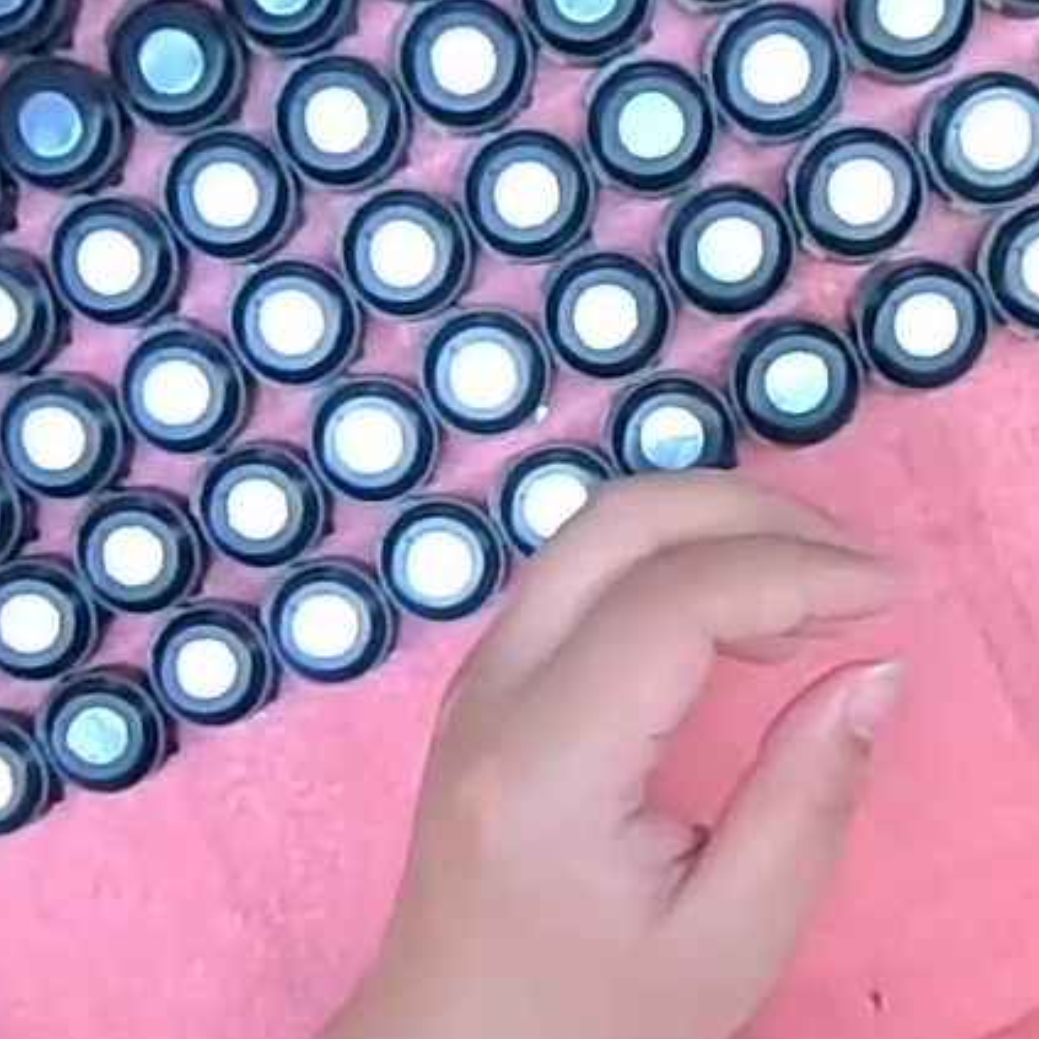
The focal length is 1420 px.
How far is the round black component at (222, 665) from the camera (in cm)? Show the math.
Edges: (152, 668), (276, 668)
Real size ≈ 3.0 cm
Apparent size = 276 − 152 = 124 px
Depth = focal length × real size / apparent size = 1420 × 3.0 / 124 = 34.4 cm
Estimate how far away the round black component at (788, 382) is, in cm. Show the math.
Edges: (731, 382), (861, 382)
Real size ≈ 3.0 cm
Apparent size = 861 − 731 = 130 px
Depth = focal length × real size / apparent size = 1420 × 3.0 / 130 = 32.8 cm
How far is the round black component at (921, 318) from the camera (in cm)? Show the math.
Edges: (855, 326), (988, 326)
Real size ≈ 3.0 cm
Apparent size = 988 − 855 = 133 px
Depth = focal length × real size / apparent size = 1420 × 3.0 / 133 = 32.0 cm
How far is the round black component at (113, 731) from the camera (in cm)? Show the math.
Edges: (41, 731), (169, 731)
Real size ≈ 3.1 cm
Apparent size = 169 − 41 = 128 px
Depth = focal length × real size / apparent size = 1420 × 3.1 / 128 = 34.4 cm
